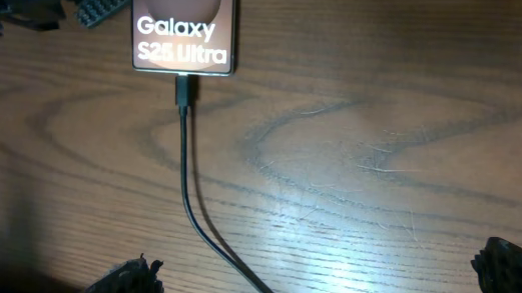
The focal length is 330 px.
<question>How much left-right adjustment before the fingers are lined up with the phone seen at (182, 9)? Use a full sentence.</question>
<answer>Measured sideways from the fingers, the position of the phone seen at (182, 9) is 3.8 in to the left.</answer>
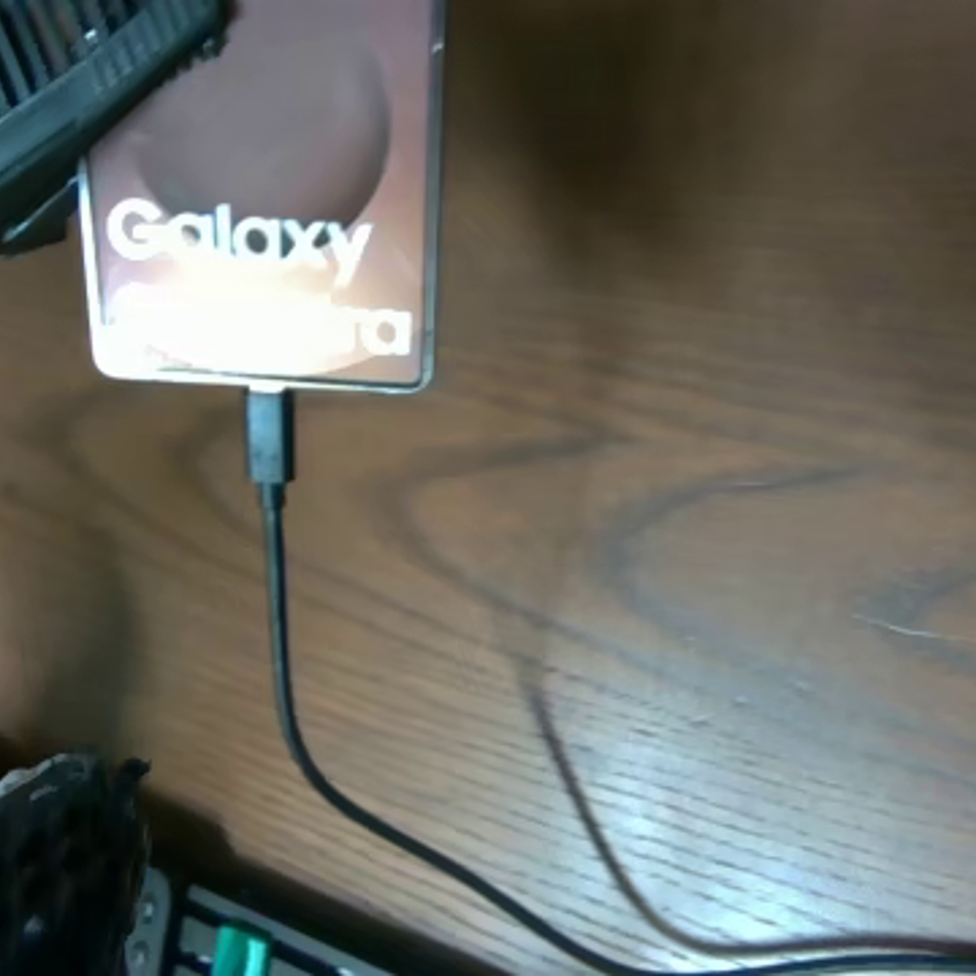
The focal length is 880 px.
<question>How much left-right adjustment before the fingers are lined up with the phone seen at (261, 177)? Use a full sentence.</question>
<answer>Measured sideways from the fingers, the position of the phone seen at (261, 177) is 2.3 in to the left.</answer>
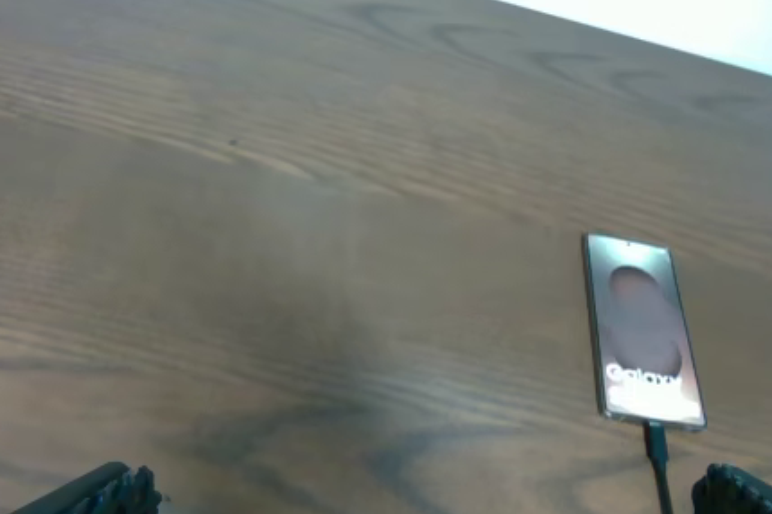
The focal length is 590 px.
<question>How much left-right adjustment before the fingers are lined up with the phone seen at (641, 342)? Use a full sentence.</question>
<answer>Measured sideways from the fingers, the position of the phone seen at (641, 342) is 6.3 in to the right.</answer>
